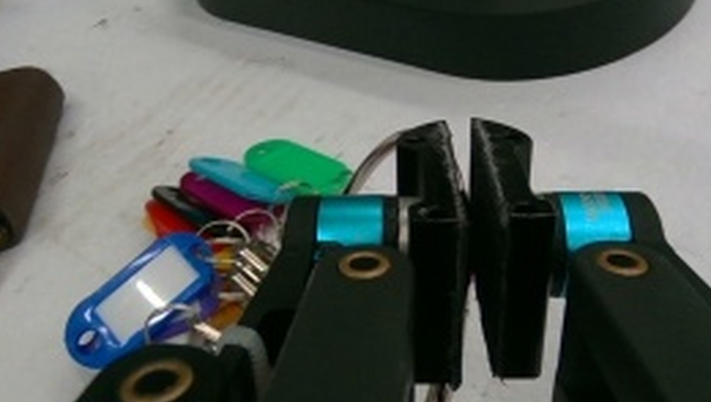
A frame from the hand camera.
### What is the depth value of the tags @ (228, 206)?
203 mm

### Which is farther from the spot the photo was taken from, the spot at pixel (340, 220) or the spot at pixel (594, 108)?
the spot at pixel (594, 108)

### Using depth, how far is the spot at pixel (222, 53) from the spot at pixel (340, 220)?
237 mm

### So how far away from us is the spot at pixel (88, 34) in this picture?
366 mm

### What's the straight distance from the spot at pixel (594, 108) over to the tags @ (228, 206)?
135 mm

